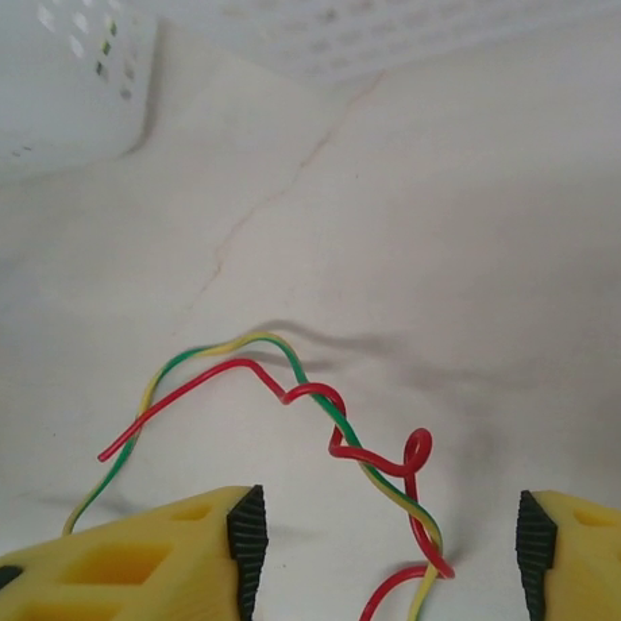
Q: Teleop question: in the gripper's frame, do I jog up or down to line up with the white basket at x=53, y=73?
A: up
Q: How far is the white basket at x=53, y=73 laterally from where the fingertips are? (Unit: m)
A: 0.115 left
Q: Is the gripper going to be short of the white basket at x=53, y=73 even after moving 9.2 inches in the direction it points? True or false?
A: false
